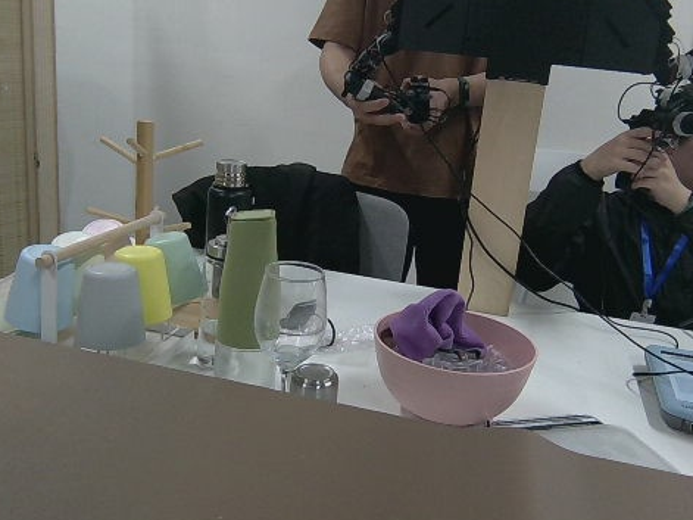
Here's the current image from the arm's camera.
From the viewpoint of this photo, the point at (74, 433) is 0.55 m away.
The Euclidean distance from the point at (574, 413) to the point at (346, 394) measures 0.29 m.
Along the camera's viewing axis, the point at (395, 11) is 1.13 m out.
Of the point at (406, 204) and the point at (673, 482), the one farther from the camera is the point at (406, 204).
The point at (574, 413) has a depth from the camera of 0.88 m.
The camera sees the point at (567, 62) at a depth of 1.07 m.
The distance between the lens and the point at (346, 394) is 0.87 m.
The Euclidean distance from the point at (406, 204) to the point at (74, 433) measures 1.16 m.
